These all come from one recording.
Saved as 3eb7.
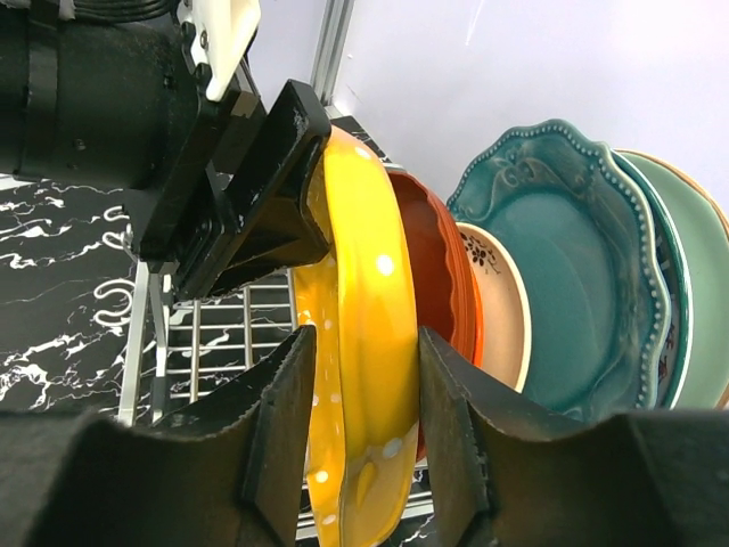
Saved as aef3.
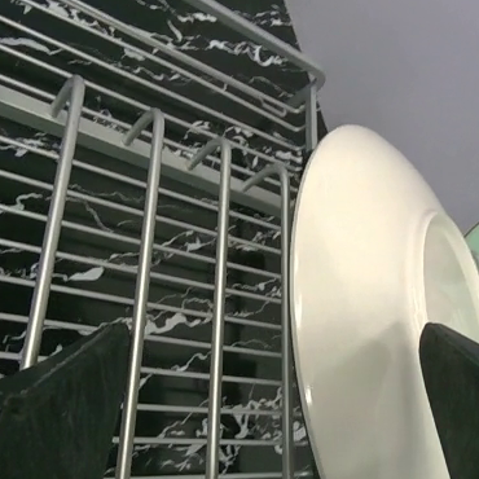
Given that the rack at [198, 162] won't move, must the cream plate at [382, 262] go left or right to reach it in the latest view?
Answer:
left
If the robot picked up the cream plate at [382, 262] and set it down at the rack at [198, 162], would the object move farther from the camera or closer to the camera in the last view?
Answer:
farther
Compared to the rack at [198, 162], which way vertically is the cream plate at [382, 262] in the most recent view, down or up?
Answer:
down
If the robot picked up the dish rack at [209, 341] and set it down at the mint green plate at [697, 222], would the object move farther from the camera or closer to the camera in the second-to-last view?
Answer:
closer
